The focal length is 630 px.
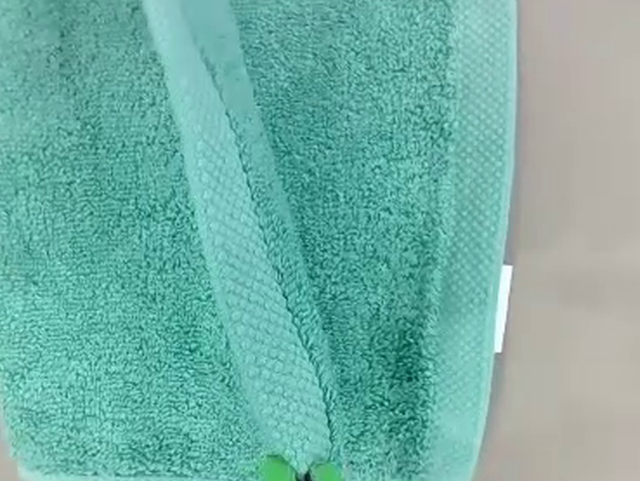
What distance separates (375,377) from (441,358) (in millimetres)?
23

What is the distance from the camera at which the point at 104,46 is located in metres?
0.193

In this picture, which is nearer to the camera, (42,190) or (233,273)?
(233,273)

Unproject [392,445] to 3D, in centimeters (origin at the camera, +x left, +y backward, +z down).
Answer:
(-2.5, -20.4, 6.9)

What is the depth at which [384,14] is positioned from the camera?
196mm

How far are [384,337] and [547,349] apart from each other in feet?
0.190

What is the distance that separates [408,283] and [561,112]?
7.8cm

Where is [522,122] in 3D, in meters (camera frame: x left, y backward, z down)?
(-0.066, -0.198, -0.040)

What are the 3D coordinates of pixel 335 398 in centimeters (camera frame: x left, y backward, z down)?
(-0.5, -20.4, 5.2)

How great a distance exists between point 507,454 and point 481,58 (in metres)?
0.137

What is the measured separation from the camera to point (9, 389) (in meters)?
0.215

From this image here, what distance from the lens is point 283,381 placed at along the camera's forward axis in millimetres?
150

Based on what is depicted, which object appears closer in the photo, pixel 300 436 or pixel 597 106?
pixel 300 436

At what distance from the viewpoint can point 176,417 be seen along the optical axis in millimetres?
201

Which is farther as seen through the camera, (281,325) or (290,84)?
(290,84)

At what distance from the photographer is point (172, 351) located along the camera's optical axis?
0.663 feet

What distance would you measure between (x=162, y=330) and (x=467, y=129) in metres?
0.119

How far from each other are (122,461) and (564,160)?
0.186 meters

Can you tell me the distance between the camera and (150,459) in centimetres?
20.4

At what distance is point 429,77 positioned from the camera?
19.7cm

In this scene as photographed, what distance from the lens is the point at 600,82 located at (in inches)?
7.66
